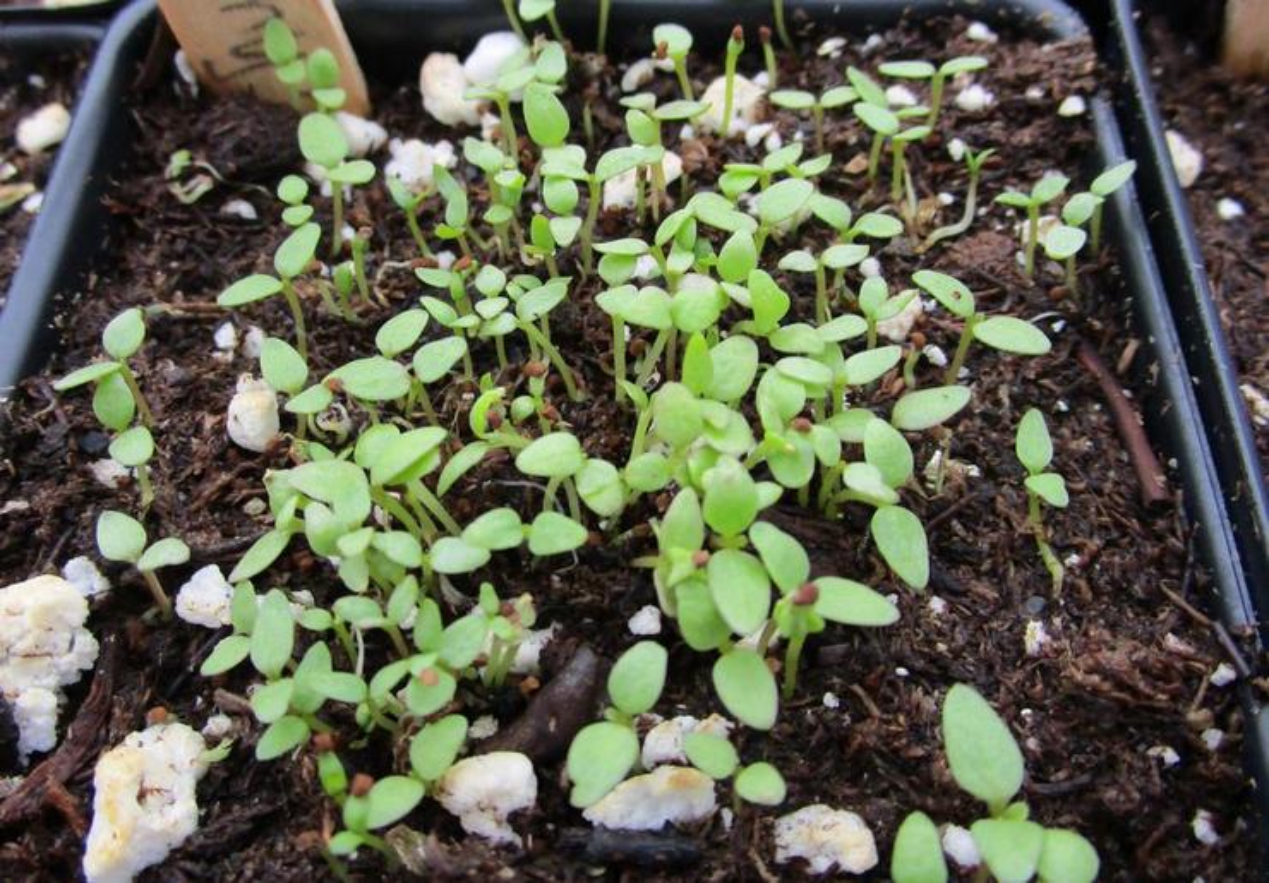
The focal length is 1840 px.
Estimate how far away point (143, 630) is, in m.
0.151
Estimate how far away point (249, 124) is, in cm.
18.5
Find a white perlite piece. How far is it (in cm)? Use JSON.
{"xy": [655, 801], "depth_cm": 13.8}
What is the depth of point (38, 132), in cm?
19.3
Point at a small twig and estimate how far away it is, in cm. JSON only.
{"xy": [1127, 427], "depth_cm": 16.1}
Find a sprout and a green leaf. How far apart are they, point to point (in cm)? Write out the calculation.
Sprout: at (1041, 484), depth ≈ 14.8 cm
Green leaf: at (980, 748), depth ≈ 13.1 cm
Difference in the image plane ≈ 2.0 cm
Depth difference = 14.8 - 13.1 = 1.7 cm
Distance = √(difference in the image plane² + depth difference²) = √(2.0² + 1.7²) = 2.6 cm
